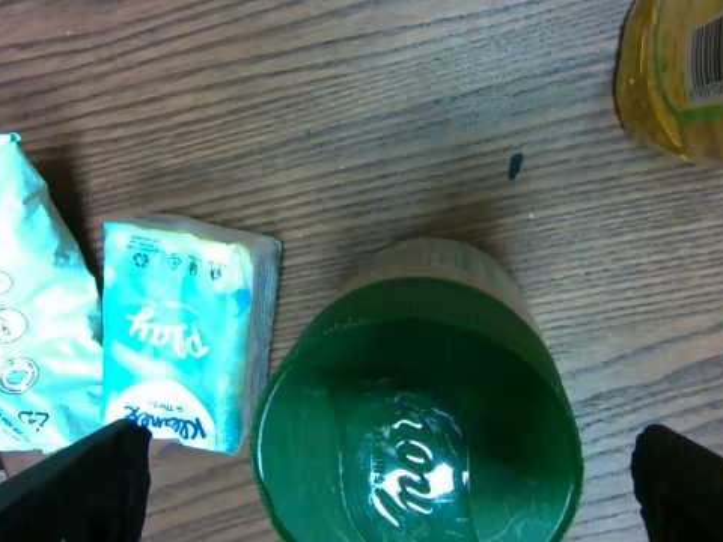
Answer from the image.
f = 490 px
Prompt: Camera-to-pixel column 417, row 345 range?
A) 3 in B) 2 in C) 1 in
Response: A

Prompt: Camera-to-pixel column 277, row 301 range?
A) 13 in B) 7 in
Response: B

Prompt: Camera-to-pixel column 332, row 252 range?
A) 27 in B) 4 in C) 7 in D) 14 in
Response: C

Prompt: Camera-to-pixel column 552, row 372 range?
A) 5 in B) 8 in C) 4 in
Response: C

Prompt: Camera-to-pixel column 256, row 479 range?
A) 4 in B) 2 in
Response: A

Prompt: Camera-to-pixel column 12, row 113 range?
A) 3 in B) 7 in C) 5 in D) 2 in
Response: B

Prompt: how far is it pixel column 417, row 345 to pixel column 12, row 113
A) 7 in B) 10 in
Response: A

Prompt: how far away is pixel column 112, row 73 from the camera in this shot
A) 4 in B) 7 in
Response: B

